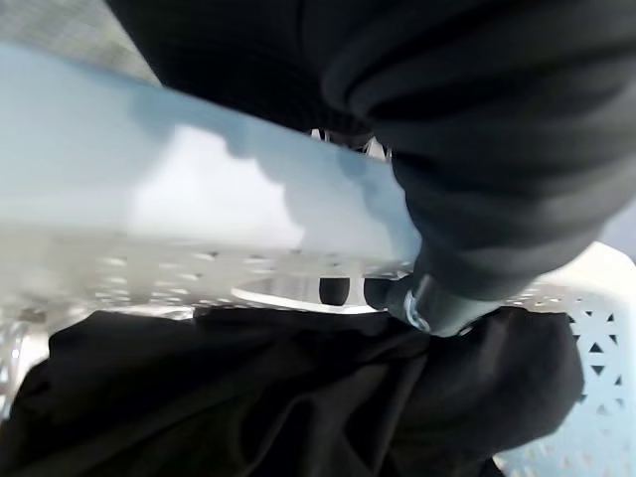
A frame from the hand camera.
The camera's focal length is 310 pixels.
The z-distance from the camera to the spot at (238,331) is 0.142 m.
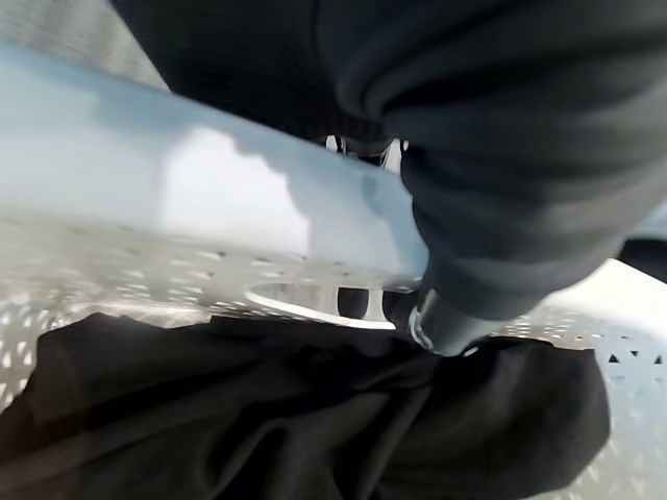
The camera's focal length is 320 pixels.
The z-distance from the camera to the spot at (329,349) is 0.174 m.
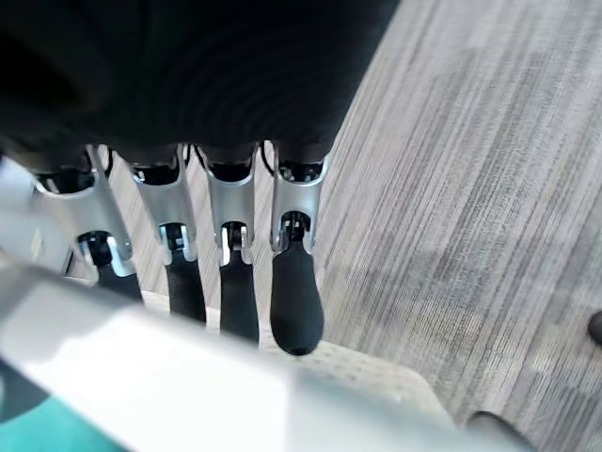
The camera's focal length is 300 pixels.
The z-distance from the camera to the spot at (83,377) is 0.104 m.
